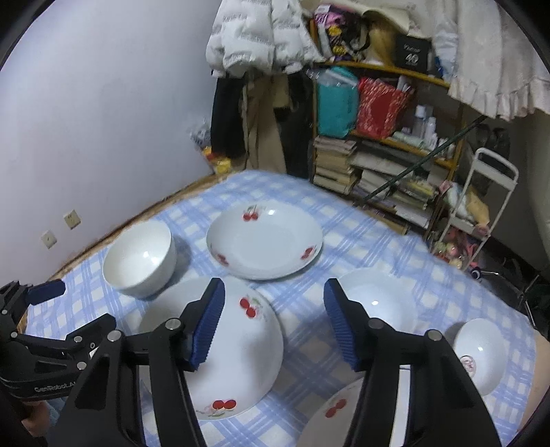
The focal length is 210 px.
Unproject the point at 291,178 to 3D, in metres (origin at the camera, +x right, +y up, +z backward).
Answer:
(0.045, 0.129, -0.543)

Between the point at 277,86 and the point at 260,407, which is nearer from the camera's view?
the point at 260,407

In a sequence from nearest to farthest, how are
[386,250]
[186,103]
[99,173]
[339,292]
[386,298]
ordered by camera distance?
[339,292]
[386,298]
[386,250]
[99,173]
[186,103]

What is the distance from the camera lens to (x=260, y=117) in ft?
3.177

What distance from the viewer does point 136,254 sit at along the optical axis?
32.2 cm

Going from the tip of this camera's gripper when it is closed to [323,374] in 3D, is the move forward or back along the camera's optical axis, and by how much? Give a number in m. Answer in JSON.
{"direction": "forward", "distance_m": 0.066}

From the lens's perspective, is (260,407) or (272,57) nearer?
(260,407)

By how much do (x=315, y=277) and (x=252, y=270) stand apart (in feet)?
0.307

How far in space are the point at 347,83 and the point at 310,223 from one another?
0.711m

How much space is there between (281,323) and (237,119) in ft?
3.234

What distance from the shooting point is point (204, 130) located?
103.8 centimetres

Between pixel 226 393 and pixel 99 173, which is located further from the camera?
pixel 99 173

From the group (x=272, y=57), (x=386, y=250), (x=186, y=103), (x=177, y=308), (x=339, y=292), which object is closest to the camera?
(x=339, y=292)

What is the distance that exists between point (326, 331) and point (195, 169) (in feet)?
4.046

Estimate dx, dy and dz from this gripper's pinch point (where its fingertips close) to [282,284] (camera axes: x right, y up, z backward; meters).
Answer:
(0.010, -0.041, -0.160)

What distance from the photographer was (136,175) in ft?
3.166

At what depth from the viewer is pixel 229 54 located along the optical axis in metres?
0.535

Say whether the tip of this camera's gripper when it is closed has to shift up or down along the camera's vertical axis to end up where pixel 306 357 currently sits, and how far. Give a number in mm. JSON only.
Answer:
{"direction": "down", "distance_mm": 114}

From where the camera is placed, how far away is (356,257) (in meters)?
0.317

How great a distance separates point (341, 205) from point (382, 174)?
0.595 m

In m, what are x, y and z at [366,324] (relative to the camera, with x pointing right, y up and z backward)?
(0.036, -0.037, -0.071)

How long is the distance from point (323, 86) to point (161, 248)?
0.836 m

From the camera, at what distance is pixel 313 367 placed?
20.4 centimetres

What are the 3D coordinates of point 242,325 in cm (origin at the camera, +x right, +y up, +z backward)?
(-4.0, -12.3, -24.7)

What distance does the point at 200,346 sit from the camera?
0.069 metres

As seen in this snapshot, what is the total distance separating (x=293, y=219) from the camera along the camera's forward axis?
15.35 inches

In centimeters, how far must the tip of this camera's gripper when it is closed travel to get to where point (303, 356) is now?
14.6
